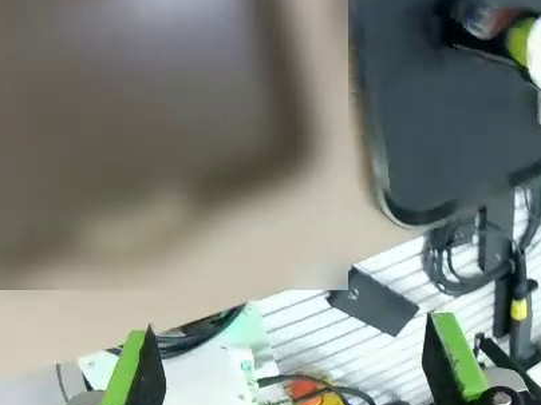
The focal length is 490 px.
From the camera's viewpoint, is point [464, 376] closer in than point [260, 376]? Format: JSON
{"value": true}
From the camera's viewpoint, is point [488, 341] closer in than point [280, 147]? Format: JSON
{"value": false}
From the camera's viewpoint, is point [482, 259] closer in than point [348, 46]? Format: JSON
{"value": false}
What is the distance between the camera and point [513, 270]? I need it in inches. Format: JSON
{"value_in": 29}
